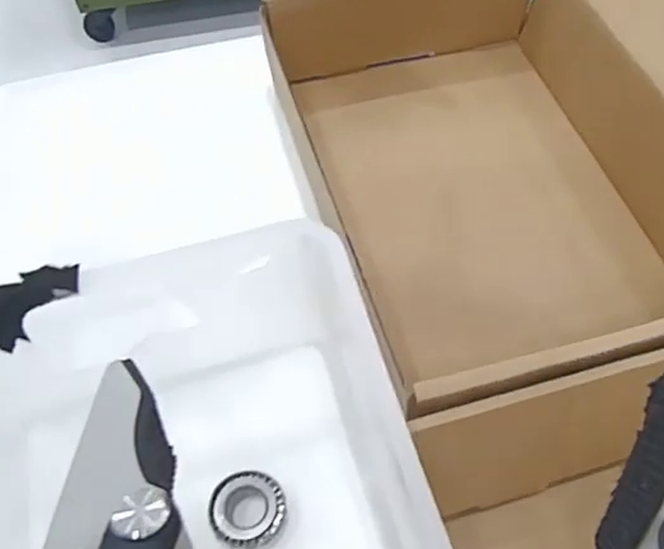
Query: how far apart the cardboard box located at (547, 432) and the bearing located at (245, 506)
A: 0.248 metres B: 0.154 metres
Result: B
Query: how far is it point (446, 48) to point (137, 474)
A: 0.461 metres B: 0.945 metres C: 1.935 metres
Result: A
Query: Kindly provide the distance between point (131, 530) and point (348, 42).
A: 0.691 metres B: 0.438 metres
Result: B
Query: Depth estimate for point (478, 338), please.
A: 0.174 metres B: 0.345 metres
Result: B
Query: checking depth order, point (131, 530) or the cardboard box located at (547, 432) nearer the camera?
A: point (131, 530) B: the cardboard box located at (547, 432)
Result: A
